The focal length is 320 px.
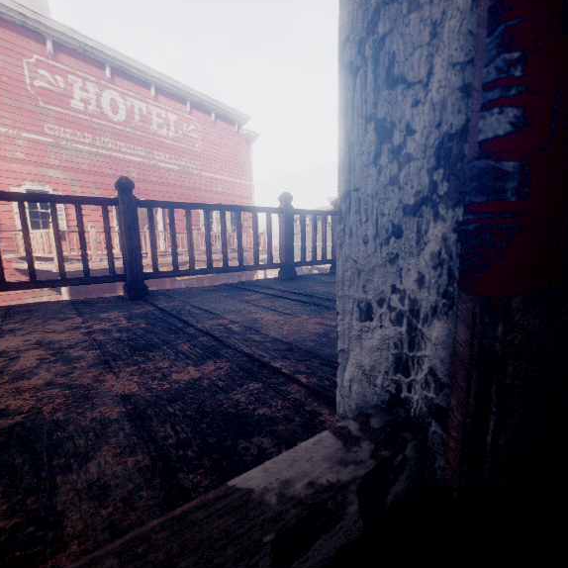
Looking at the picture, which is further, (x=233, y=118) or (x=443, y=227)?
(x=233, y=118)

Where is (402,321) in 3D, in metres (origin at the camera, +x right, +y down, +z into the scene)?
(0.21, 0.06, 0.54)

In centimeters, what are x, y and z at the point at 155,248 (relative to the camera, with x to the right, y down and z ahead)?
(-129, -35, 325)

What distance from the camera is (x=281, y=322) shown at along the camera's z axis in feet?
6.71

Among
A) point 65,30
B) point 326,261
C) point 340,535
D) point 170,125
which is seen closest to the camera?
point 340,535

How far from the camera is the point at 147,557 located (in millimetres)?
317

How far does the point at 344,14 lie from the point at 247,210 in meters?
3.30

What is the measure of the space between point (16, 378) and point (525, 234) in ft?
5.42

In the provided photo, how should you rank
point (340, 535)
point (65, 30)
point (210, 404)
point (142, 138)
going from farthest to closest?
point (142, 138) > point (65, 30) > point (210, 404) > point (340, 535)

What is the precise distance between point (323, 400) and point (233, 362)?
1.66 ft

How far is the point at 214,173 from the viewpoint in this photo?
59.8 feet

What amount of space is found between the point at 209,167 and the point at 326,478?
19.2m

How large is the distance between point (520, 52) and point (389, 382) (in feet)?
1.59

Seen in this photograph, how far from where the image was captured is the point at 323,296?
9.55ft

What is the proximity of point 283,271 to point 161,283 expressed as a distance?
509 inches

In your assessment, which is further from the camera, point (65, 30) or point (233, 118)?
point (233, 118)

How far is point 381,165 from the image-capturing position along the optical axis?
55 cm

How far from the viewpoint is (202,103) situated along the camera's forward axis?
17.1 metres

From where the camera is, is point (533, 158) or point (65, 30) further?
point (65, 30)

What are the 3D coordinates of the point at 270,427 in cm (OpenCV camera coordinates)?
(-4, 42, 90)

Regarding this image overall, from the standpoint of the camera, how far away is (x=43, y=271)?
11629 mm

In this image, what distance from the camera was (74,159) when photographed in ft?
40.5

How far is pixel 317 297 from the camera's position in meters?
2.93
